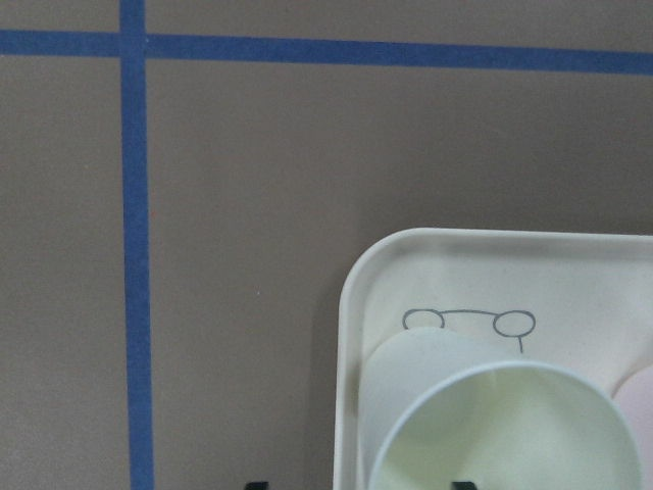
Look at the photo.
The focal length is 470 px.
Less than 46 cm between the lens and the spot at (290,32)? yes
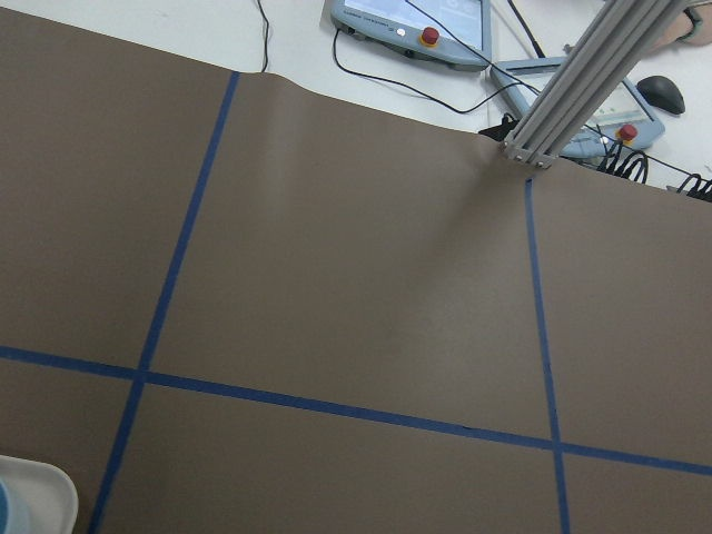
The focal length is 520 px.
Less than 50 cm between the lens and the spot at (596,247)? no
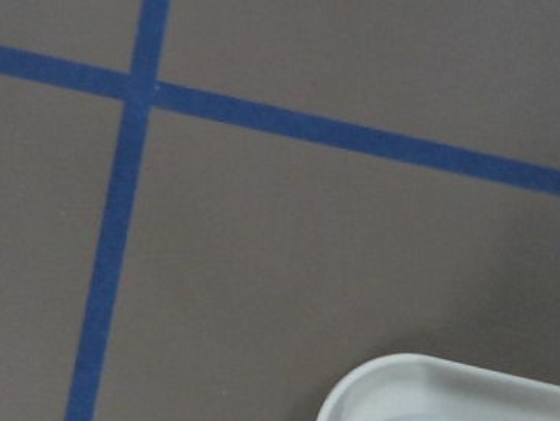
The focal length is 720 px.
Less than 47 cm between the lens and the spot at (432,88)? yes
